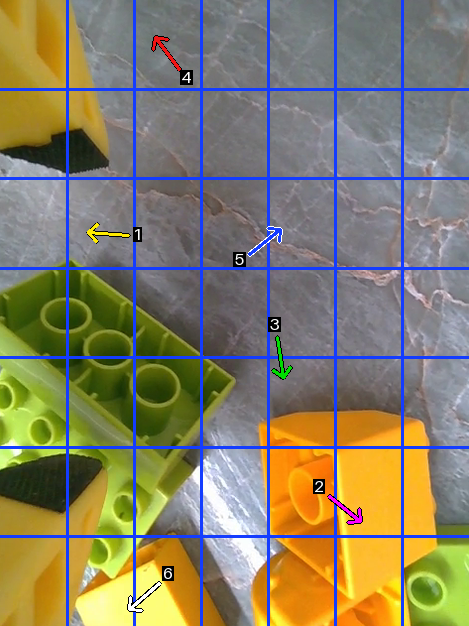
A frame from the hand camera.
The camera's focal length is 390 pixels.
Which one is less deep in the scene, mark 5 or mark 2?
mark 2
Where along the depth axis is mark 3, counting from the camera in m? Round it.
0.11
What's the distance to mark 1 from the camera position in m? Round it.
0.13
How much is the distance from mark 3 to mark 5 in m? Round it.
0.04
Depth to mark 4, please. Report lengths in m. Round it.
0.12
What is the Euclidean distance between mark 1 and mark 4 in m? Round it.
0.07
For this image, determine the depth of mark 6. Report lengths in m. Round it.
0.11
